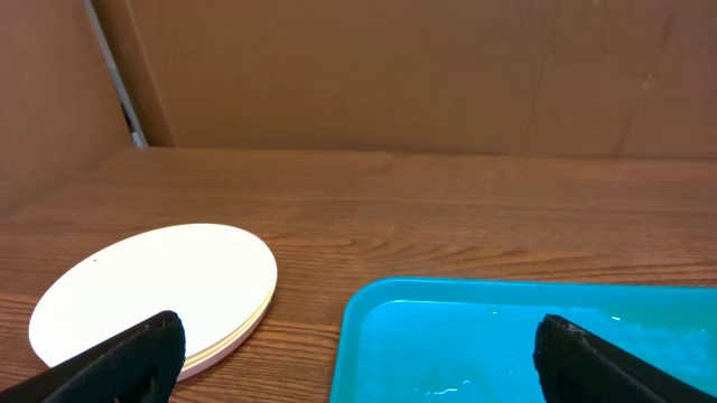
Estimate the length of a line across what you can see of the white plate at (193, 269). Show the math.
True size ≈ 18.4 cm
Edge pixels: (49, 288), (266, 306)
Size in pixels = √((266 - 49)² + (306 - 288)²) = 218 px
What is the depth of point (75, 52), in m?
0.60
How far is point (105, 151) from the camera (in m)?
0.66
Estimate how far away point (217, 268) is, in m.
0.36
